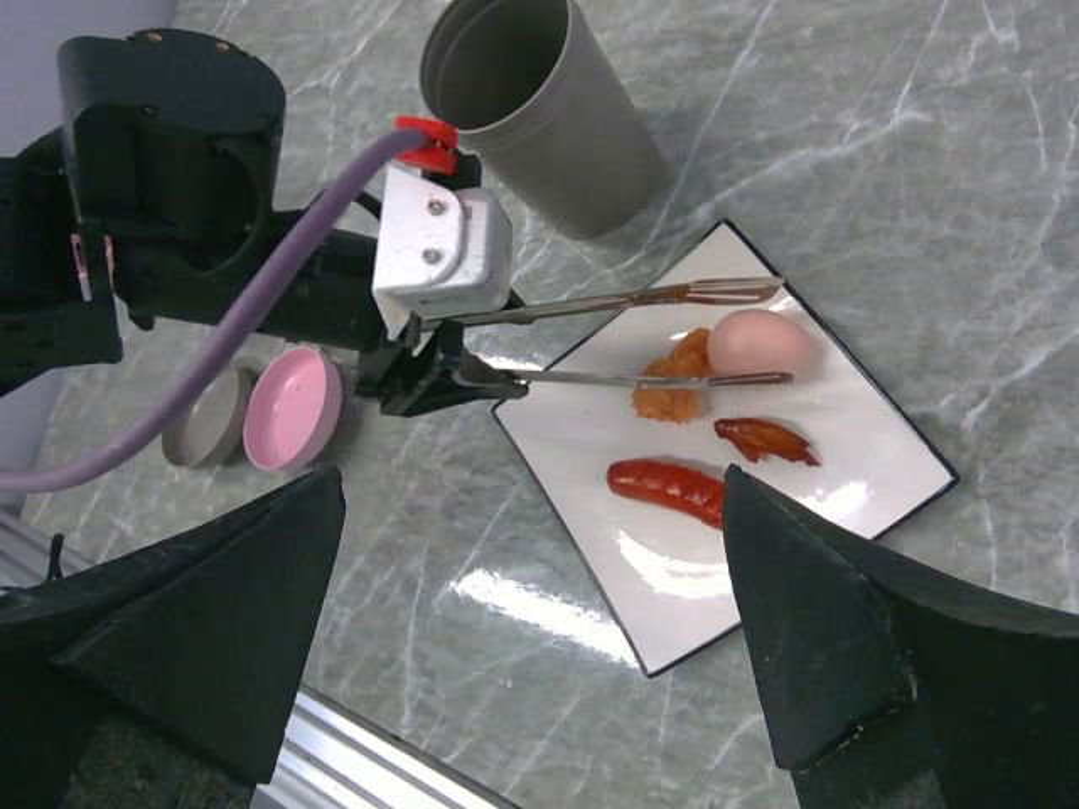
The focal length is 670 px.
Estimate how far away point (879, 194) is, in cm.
42.1
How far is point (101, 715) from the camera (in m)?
0.071
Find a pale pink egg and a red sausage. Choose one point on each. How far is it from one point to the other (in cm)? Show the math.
Pale pink egg: pixel (754, 341), depth ≈ 39.6 cm
Red sausage: pixel (676, 487), depth ≈ 41.1 cm
Offset in the image plane ≈ 10.0 cm
Depth offset = 41.1 - 39.6 = 1.5 cm
Total distance = √(offset in the image plane² + depth offset²) = √(10.0² + 1.5²) = 10.1 cm
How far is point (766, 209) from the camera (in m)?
0.452
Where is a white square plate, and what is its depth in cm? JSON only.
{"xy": [658, 563], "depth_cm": 42.6}
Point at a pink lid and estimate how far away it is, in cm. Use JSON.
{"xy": [294, 408], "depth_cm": 60.4}
